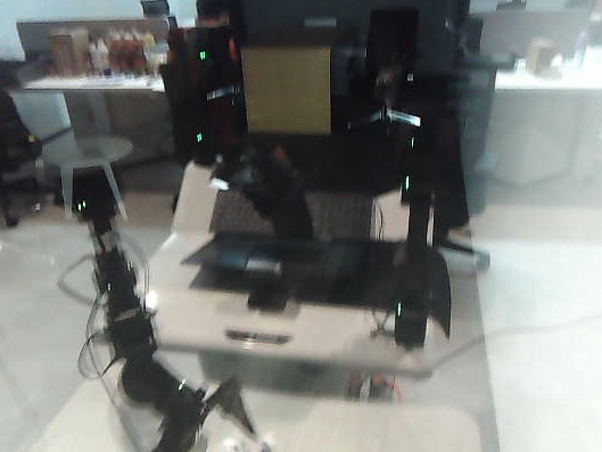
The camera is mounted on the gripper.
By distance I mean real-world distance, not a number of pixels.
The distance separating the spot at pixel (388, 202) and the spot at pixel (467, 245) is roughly 1.53 m.
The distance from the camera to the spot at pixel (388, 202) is 1.41 m.
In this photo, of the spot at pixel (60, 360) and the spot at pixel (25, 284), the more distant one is the spot at pixel (25, 284).
